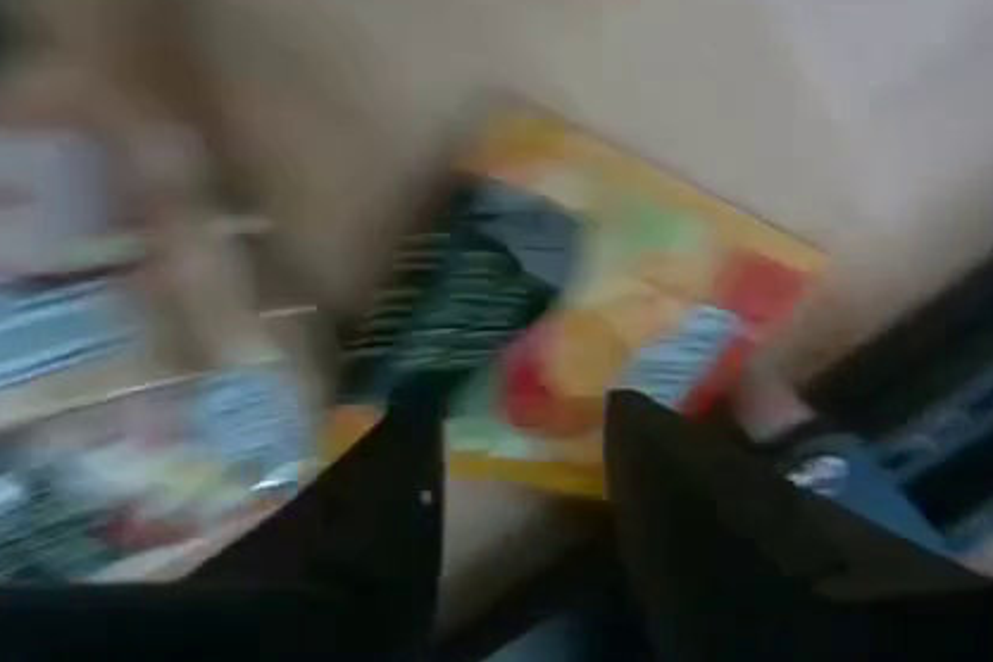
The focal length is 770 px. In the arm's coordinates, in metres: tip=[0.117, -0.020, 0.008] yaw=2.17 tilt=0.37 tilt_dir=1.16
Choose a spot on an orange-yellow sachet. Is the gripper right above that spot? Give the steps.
Orange-yellow sachet: pixel (606, 339)
Where the gripper would land: (495, 330)
Error right in the image ≈ 0.020 m
Error up in the image ≈ -0.006 m
Image right, in the arm's axes = (cos(yaw), sin(yaw)) = (cos(2.17), sin(2.17)) = (-0.564, 0.826)
Image up, in the arm's axes = (-sin(yaw), cos(yaw)) = (-0.826, -0.564)
Move = error right × image right + error up × image up = 0.020 × (-0.564, 0.826) + (-0.006) × (-0.826, -0.564) = (-0.006, 0.020) m
Target = tip + move = (0.117, -0.020) + (-0.006, 0.020) = (0.111, 0.000) m
Distance to move = √((-0.006)² + 0.020²) = 0.021 m
Lined up (within 0.02 m)? 0.021 ≥ 0.02, so no
